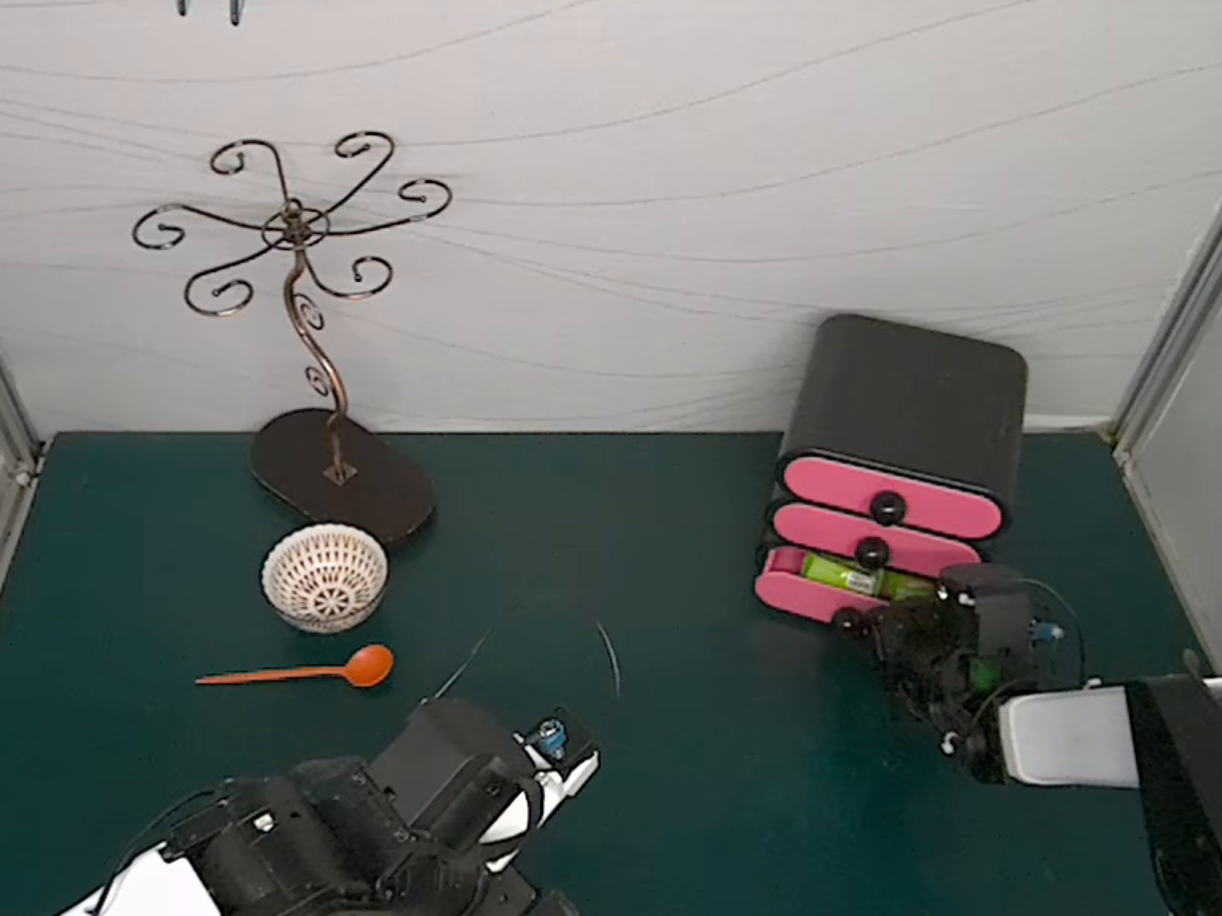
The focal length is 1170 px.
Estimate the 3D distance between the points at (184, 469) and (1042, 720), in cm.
85.9
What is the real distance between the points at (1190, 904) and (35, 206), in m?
1.021
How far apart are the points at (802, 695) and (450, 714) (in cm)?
58.4
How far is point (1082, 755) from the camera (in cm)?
68.1
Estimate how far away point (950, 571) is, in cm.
85.8
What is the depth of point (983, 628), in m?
0.819
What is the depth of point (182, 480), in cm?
120.2
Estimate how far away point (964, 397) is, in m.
1.067
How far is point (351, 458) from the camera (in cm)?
119.3
